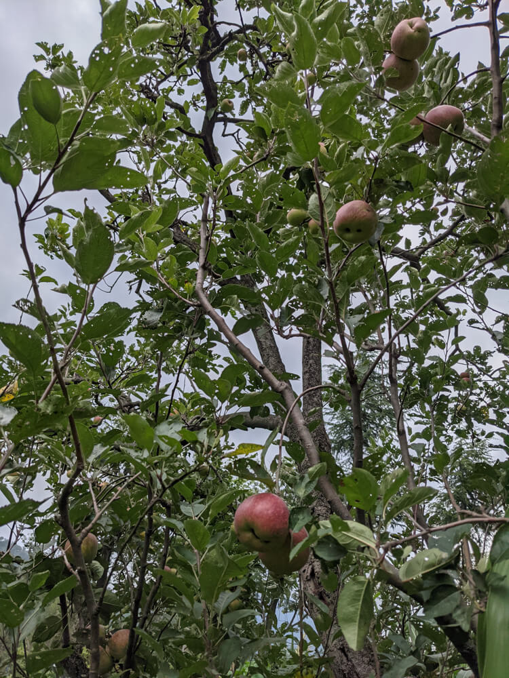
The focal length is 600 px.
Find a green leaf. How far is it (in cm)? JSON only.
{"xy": [36, 126], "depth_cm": 54.9}
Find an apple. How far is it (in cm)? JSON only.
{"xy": [262, 522], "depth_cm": 70.2}
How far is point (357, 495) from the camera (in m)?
0.62
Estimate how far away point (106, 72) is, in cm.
54.6
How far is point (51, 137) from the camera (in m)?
0.56
